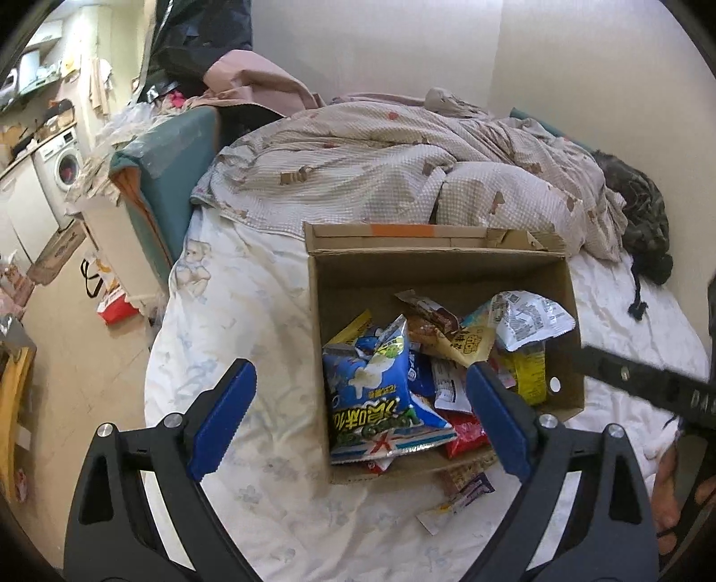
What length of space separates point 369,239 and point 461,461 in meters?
0.308

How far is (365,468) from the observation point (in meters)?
0.188

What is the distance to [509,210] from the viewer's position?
0.427 m

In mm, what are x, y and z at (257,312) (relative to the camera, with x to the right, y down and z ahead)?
(-142, 36, 366)

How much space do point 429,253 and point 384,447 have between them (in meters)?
0.161

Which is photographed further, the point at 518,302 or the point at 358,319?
the point at 358,319

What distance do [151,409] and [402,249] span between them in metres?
0.358

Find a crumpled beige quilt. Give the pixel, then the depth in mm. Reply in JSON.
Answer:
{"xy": [403, 166], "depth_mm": 489}

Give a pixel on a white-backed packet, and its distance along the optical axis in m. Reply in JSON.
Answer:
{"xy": [528, 320], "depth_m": 0.220}

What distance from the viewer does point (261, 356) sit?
0.320 meters

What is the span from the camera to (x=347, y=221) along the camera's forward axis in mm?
504

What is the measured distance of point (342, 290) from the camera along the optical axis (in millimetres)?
308

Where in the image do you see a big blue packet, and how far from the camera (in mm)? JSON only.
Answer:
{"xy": [381, 403], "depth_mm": 175}

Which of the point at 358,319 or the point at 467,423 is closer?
the point at 467,423

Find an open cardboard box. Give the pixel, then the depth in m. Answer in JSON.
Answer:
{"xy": [443, 269], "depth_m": 0.271}

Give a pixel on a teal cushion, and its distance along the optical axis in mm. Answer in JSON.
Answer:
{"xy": [179, 170], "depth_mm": 418}

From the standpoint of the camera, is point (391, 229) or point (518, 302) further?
point (391, 229)

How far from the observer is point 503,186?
1.446ft

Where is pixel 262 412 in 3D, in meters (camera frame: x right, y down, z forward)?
(-0.108, 0.139, 0.271)

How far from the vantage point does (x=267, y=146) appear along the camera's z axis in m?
0.598

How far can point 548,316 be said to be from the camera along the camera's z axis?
0.230m

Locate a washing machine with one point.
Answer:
[61, 166]

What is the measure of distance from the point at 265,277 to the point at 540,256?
1.242ft
